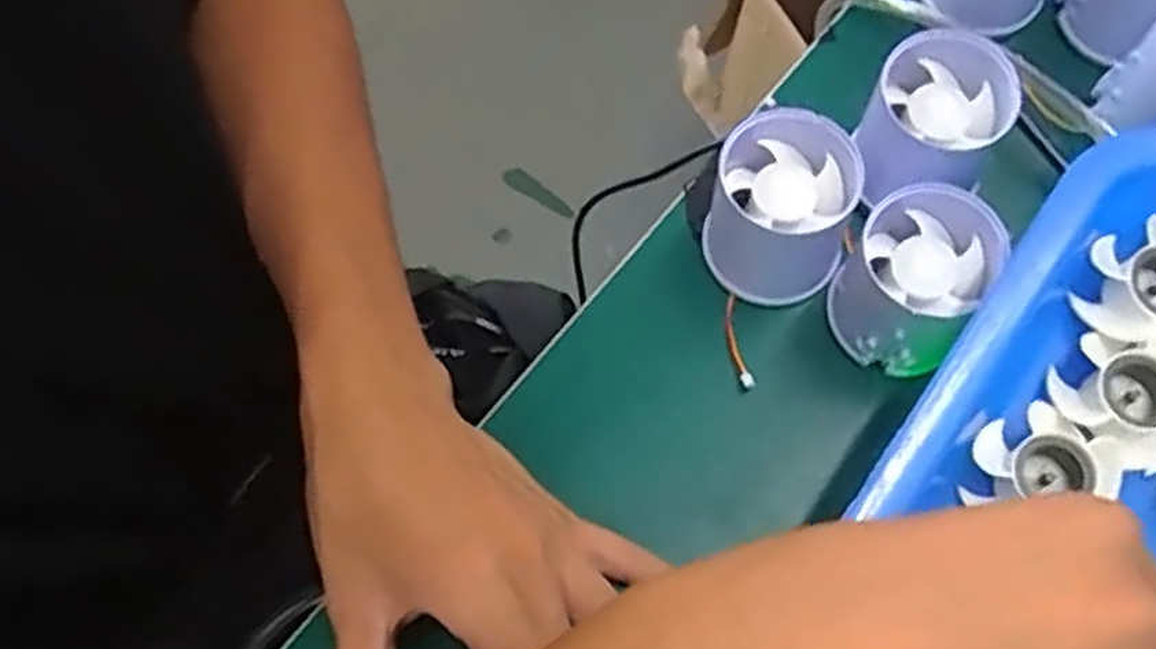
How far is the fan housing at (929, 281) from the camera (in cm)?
34.5
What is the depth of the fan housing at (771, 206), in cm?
35.3
